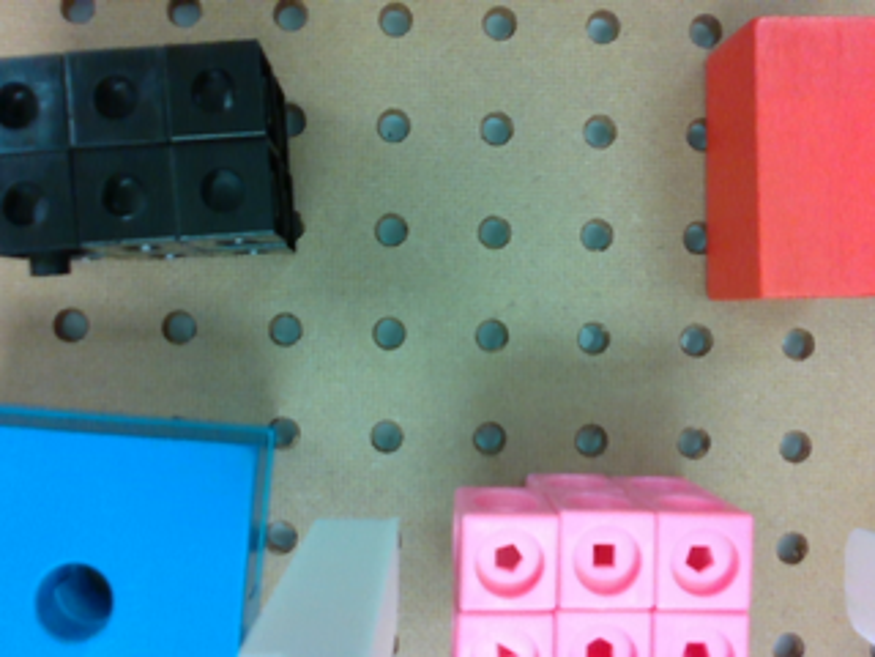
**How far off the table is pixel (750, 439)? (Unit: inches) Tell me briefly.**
Pixel (750, 439) is 0.0 inches above the table.

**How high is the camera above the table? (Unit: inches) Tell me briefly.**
The camera is 8.1 inches above the table.

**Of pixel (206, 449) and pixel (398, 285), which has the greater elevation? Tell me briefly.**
The one that's higher is pixel (206, 449).

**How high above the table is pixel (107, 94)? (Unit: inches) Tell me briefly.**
Measured up from the table, pixel (107, 94) is at 1.4 inches.

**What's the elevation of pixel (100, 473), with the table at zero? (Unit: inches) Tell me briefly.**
Relative to the table, the height of pixel (100, 473) is 1.2 inches.

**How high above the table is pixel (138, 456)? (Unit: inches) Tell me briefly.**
Pixel (138, 456) is 1.2 inches above the table.

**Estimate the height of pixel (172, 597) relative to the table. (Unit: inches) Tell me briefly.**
Relative to the table, the height of pixel (172, 597) is 1.2 inches.

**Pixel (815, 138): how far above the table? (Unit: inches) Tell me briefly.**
Relative to the table, the height of pixel (815, 138) is 1.1 inches.

